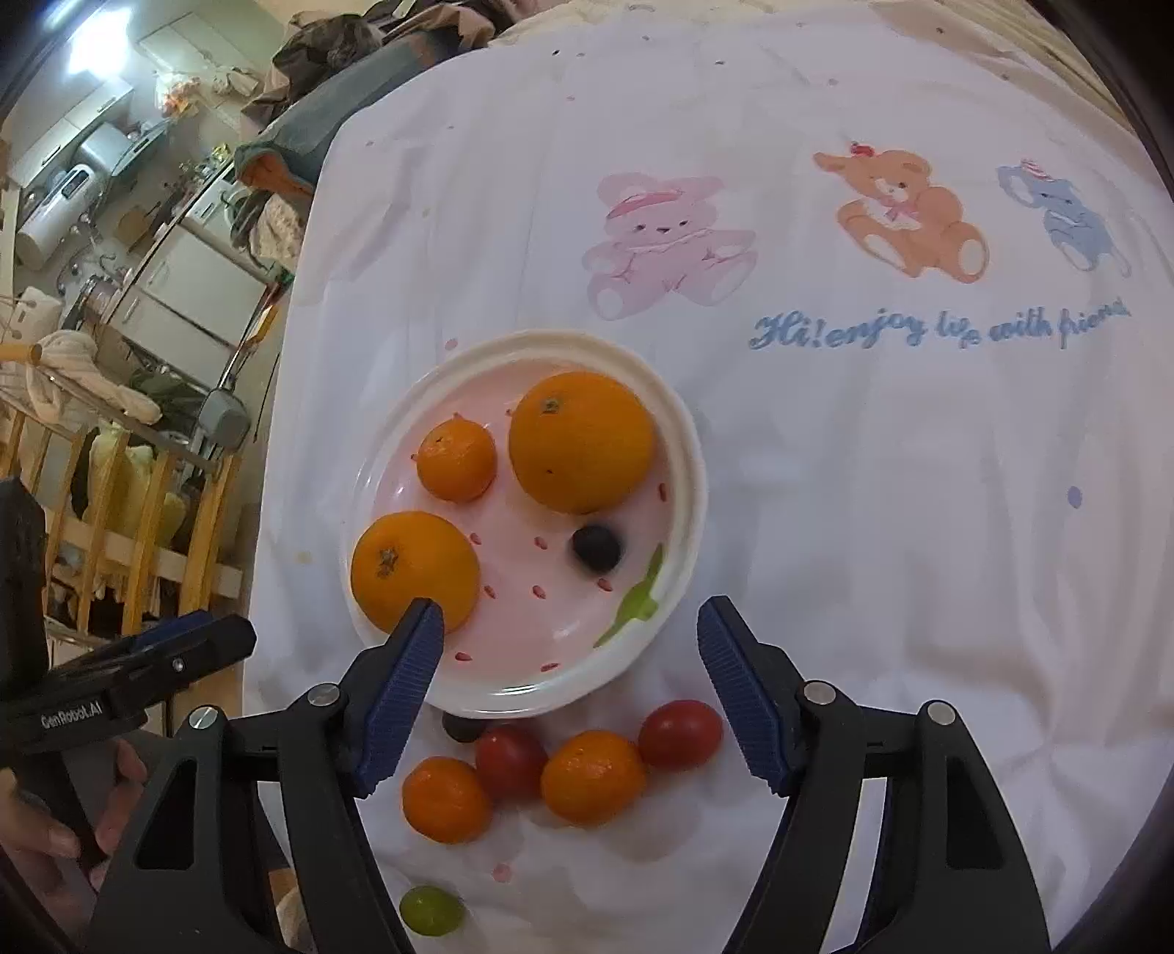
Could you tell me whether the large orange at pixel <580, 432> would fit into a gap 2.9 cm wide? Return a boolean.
False
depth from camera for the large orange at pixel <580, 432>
Approximately 17.8 cm
